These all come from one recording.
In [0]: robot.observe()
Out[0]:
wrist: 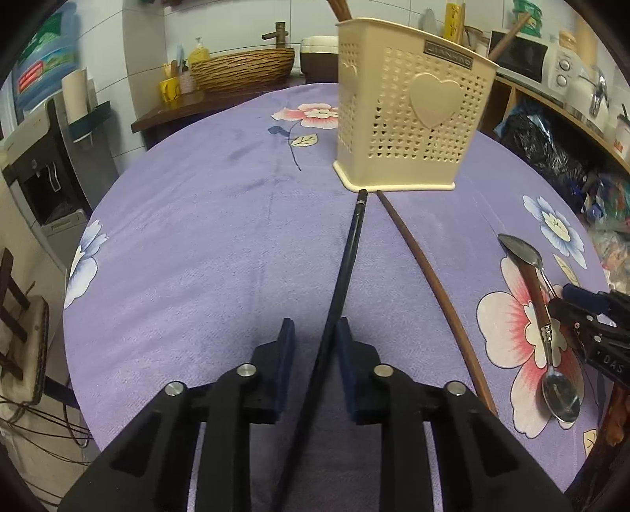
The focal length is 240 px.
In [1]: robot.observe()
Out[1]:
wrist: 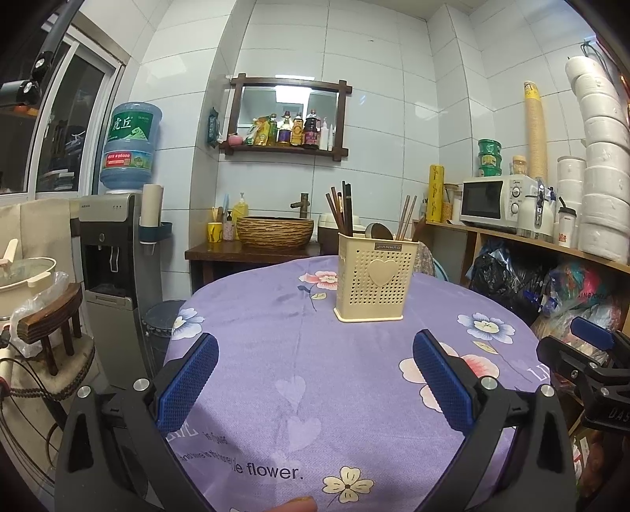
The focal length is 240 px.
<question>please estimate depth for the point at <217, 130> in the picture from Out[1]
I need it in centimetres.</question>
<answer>103.9 cm, roughly.</answer>
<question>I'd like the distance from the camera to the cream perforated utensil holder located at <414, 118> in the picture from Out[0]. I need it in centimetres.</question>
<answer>Around 16.1 cm.</answer>
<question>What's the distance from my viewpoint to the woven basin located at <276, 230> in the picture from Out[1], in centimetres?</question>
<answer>It's about 102.9 cm away.</answer>
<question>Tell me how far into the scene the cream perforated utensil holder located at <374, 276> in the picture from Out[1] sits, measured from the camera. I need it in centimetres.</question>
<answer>Depth: 41.7 cm.</answer>
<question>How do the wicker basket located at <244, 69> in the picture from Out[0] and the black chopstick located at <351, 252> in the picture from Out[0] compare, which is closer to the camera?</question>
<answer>The black chopstick.</answer>
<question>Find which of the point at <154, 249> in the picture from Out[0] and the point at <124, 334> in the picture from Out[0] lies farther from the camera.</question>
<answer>The point at <154, 249> in the picture from Out[0], it's more distant.</answer>
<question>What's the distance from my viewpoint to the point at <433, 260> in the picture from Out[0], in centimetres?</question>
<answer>Roughly 16.5 cm.</answer>
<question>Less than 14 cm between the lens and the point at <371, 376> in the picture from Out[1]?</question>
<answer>no</answer>
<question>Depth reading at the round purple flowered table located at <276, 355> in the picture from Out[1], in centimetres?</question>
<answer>31.3 cm, roughly.</answer>
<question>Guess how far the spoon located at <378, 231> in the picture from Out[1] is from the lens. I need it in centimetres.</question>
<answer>Approximately 41.5 cm.</answer>
